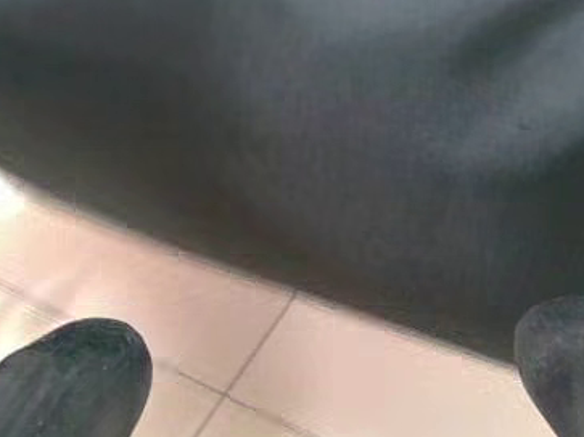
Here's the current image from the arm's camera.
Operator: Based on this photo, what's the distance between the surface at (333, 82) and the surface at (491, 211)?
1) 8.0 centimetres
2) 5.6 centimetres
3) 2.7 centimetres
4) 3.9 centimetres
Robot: 4)
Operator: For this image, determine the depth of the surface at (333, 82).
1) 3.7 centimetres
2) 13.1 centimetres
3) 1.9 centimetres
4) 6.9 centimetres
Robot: 2)
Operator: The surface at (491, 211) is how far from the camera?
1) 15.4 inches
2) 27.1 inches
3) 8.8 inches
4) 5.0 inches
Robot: 4)
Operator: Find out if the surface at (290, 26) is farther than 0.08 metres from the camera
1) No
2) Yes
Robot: 2)
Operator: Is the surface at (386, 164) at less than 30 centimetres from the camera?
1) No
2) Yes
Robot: 2)
